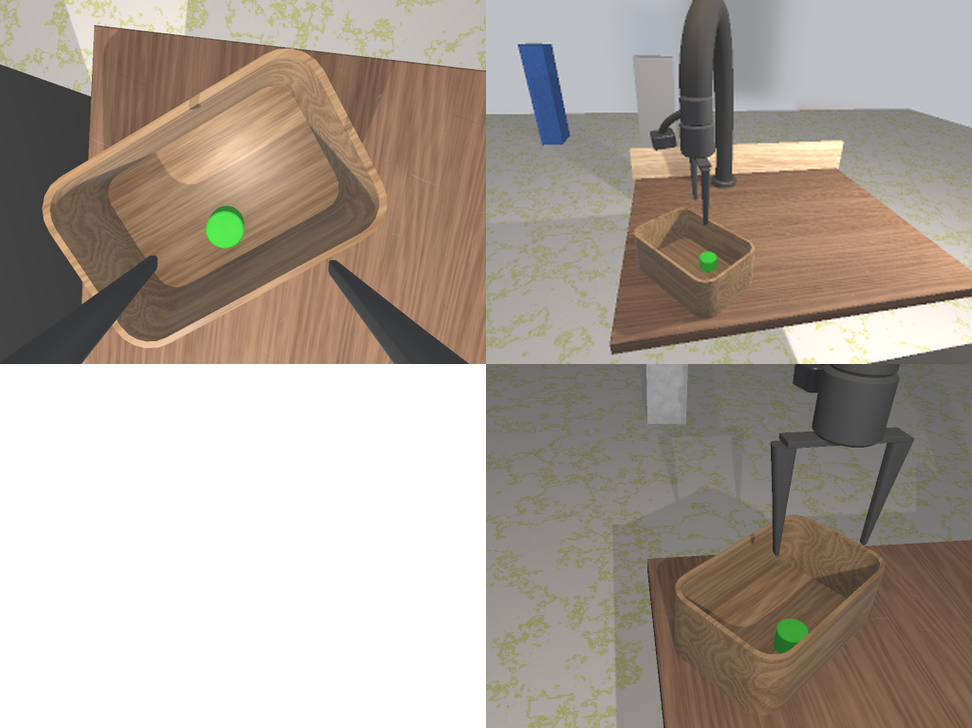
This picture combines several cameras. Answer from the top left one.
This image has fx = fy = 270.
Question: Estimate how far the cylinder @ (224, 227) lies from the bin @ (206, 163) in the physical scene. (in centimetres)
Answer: ~7 centimetres

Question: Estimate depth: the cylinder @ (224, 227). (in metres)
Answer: ~0.26 metres

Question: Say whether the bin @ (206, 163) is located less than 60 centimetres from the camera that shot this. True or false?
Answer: true

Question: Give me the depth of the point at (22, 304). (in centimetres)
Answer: ~69 centimetres

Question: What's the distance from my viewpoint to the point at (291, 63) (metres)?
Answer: ~0.20 metres

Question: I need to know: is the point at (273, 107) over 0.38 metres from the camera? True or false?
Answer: false

